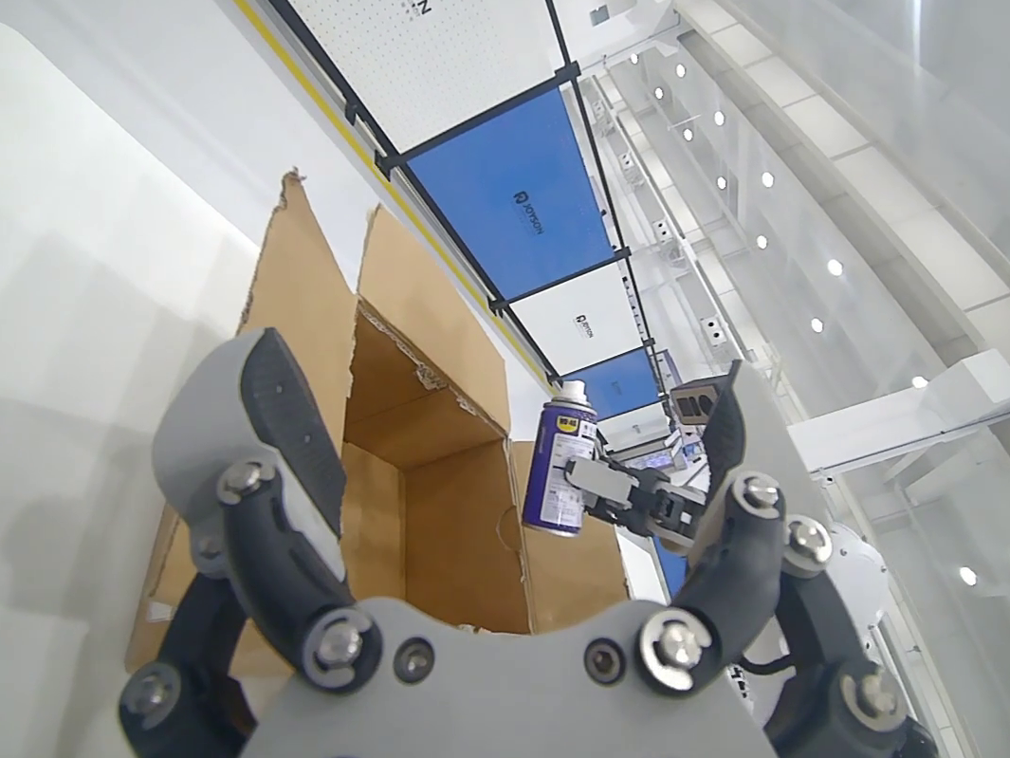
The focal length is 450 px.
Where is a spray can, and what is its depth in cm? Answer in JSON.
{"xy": [569, 423], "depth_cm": 34.7}
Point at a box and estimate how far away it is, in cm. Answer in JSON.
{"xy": [405, 374], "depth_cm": 44.1}
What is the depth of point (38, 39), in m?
0.92
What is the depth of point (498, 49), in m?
2.13
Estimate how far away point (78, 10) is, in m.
1.03
